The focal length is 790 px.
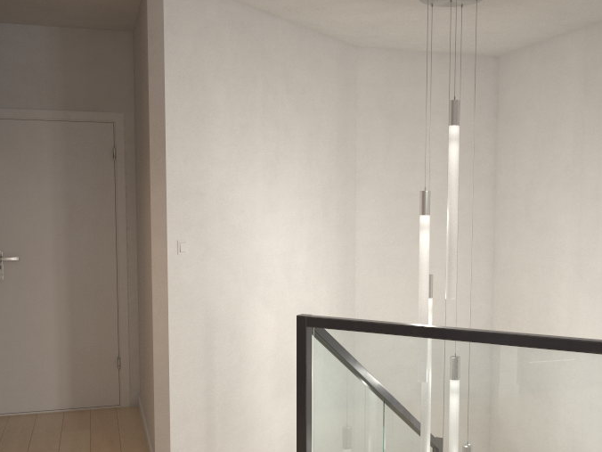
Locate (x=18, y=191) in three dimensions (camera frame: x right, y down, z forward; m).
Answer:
(-1.95, -0.23, 5.62)

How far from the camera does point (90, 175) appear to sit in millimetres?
5730

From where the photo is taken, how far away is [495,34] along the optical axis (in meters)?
5.60

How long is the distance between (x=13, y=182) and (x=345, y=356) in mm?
3103

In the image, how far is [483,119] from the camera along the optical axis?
6.48 meters

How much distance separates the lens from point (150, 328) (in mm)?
4525

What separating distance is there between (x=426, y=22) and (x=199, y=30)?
161 centimetres

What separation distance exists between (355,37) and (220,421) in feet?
9.51

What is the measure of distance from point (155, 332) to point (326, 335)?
3.87 feet

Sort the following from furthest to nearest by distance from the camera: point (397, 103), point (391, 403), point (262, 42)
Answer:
point (397, 103)
point (262, 42)
point (391, 403)

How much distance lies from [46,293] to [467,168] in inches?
134

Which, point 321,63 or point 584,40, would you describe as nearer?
point 584,40

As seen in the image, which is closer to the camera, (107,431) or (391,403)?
(391,403)

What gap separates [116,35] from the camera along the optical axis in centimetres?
574

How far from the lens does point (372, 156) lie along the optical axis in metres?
6.25

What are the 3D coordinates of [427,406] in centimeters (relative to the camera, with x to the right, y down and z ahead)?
(55, 78, 338)

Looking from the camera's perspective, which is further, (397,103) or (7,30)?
(397,103)

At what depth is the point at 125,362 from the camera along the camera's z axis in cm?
583

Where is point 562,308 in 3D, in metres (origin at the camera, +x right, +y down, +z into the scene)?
(1.88, 0.59, 5.55)

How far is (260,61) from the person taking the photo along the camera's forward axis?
504 cm

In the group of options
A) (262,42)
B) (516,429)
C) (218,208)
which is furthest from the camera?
(262,42)

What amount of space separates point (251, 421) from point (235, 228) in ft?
4.09

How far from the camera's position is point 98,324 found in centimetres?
578
